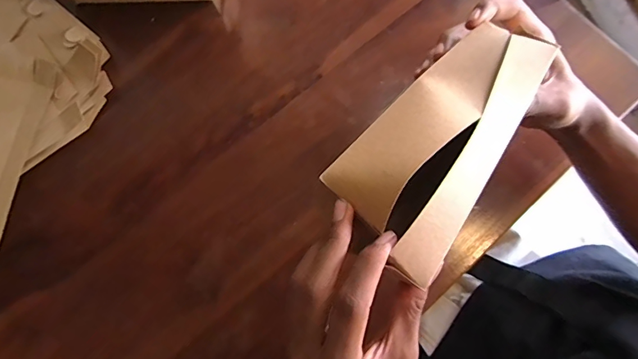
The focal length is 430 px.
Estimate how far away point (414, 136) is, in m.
0.251
